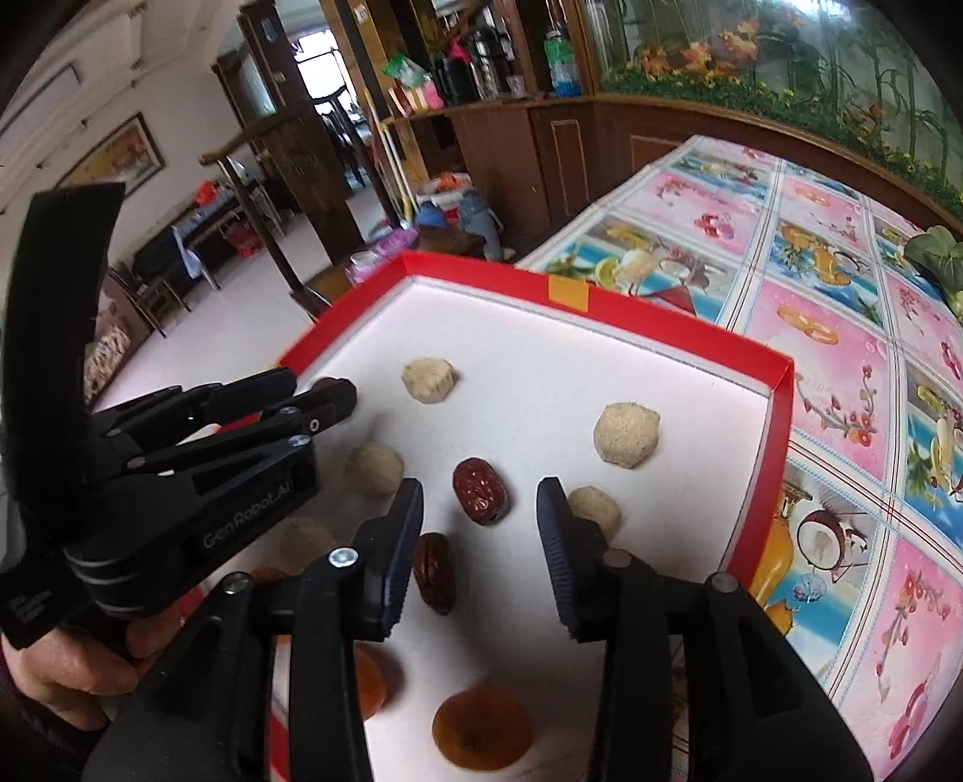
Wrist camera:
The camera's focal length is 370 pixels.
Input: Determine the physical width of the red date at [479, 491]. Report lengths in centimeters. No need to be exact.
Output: 2 centimeters
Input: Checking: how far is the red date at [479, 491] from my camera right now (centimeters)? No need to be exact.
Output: 14 centimeters
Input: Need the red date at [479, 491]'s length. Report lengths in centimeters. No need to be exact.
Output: 3 centimeters
